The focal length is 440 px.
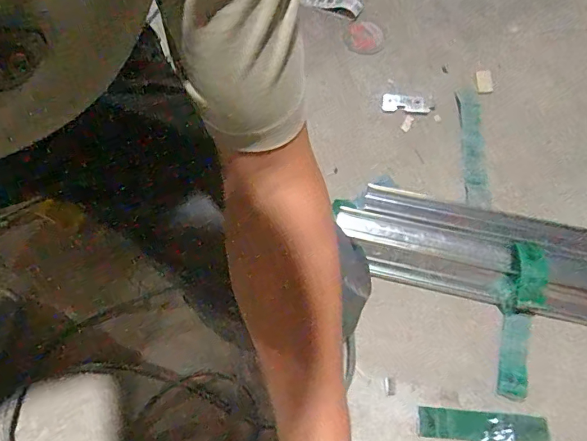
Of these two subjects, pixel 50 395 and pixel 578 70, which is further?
pixel 578 70

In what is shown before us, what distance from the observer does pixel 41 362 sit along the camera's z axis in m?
0.668

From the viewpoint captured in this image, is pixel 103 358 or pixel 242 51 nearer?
pixel 242 51

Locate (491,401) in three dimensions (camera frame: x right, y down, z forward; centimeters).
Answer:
(29.1, 26.6, 65.4)

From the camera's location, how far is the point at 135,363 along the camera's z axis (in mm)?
674

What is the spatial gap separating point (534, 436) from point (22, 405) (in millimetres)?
735

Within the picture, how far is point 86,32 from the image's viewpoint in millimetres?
236

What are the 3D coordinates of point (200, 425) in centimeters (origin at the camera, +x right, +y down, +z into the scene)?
(-13.4, 29.6, 64.2)

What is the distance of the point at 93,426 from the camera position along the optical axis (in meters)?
0.645

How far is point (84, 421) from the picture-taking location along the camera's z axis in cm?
64.5

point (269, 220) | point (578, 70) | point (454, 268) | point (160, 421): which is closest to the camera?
point (269, 220)

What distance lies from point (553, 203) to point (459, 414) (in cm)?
53.8

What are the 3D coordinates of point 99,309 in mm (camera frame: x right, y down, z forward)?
(-304, 139, 696)

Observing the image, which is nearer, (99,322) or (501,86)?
(99,322)

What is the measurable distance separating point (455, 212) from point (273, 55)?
0.601m

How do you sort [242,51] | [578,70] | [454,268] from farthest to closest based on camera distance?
[578,70] > [454,268] > [242,51]

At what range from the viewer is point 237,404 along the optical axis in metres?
0.644

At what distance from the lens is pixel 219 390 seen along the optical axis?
2.141 ft

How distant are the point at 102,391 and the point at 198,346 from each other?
15.5 centimetres

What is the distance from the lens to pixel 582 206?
0.881 metres

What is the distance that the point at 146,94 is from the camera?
0.488 meters

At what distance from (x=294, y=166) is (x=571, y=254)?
616 millimetres

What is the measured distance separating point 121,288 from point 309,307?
0.479 m
